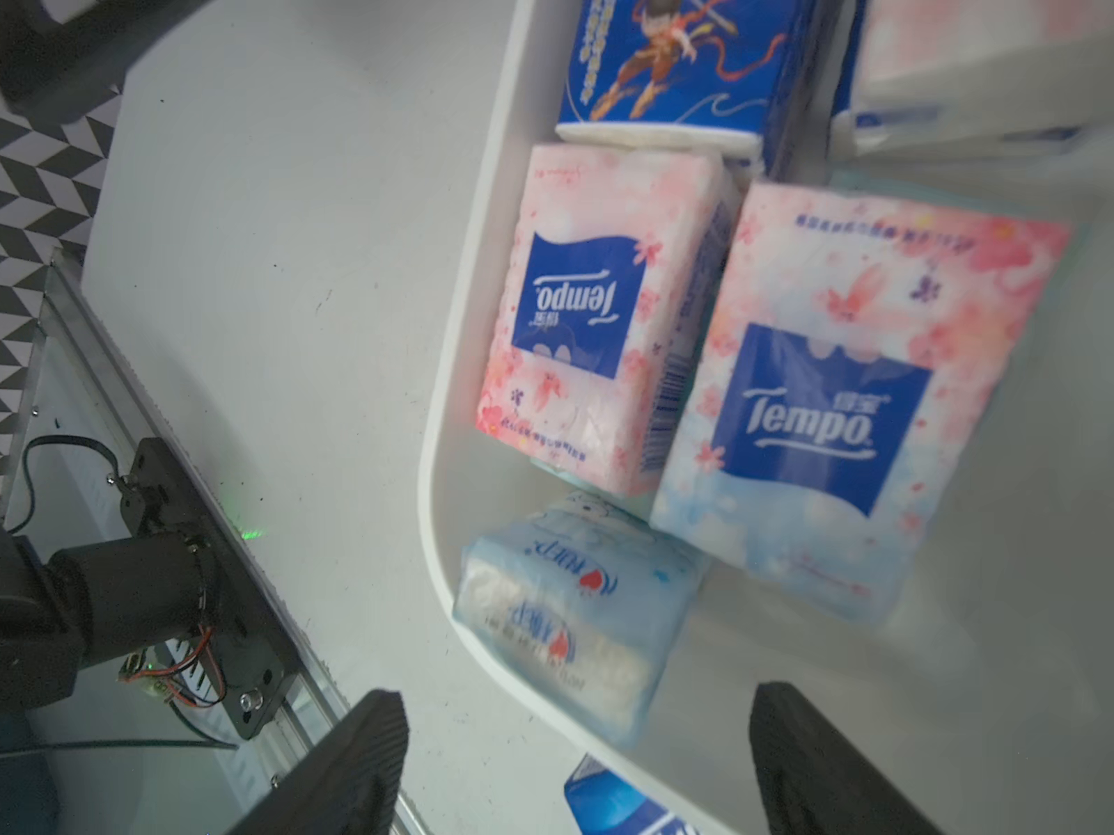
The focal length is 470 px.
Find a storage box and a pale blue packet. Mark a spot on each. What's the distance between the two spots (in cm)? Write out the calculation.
Storage box: at (450, 404), depth ≈ 11.7 cm
Pale blue packet: at (569, 614), depth ≈ 9.7 cm
Difference across the image ≈ 5.0 cm
Depth difference = 11.7 − 9.7 = 2.0 cm
Total distance = √(difference across the image² + depth difference²) = √(5.0² + 2.0²) = 5.4 cm
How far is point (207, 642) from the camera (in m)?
0.283
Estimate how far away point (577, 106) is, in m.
0.107
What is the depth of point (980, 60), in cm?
8.3
